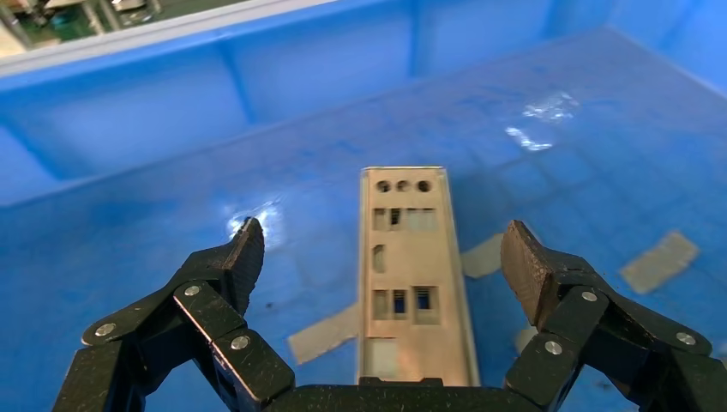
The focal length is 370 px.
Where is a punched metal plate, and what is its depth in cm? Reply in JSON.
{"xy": [413, 283], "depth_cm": 19.2}
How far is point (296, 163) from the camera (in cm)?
27.3
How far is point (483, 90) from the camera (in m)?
0.315
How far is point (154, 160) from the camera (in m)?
0.277
